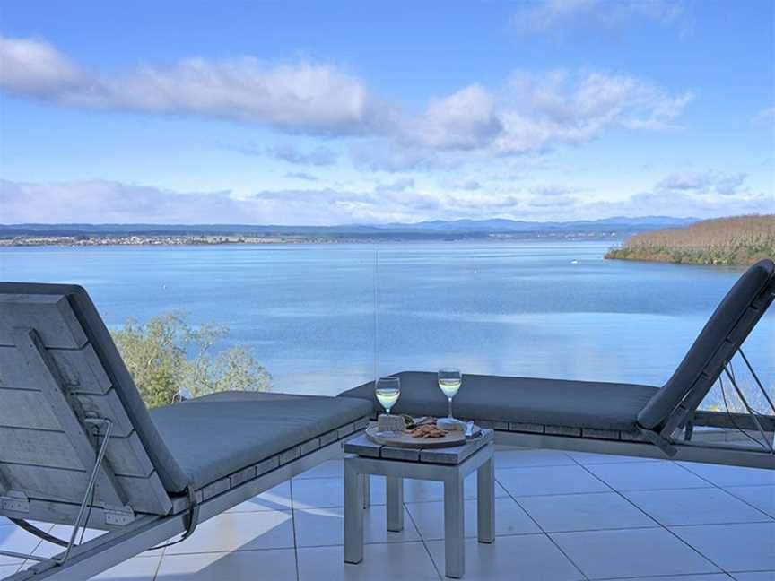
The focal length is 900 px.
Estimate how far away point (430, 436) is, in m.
2.979
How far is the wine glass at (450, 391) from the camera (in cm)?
313.5
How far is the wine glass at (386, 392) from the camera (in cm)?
306.1
